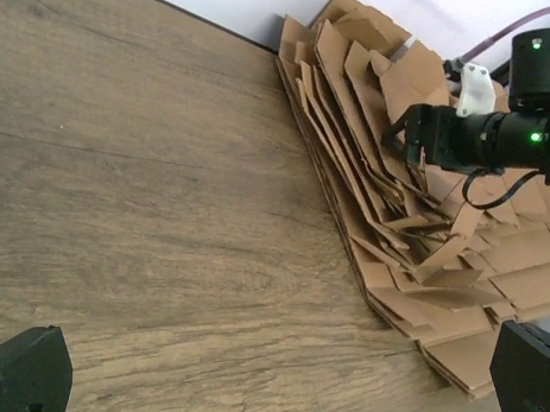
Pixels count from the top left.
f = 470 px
i need the depth for point (347, 209)
Measure in cm. Answer in JSON. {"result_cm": 50.2}
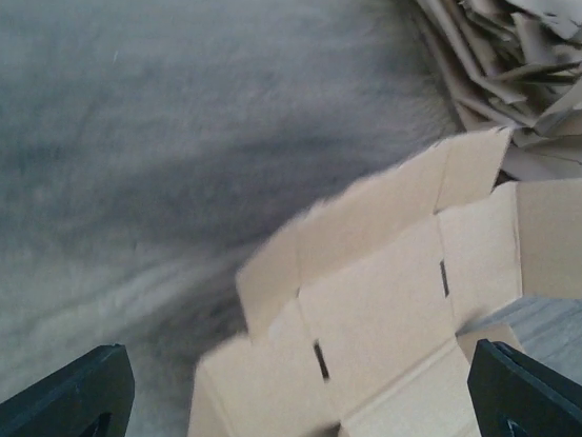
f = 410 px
i need the depth for point (273, 274)
Measure in cm. Answer in JSON. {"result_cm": 19.3}
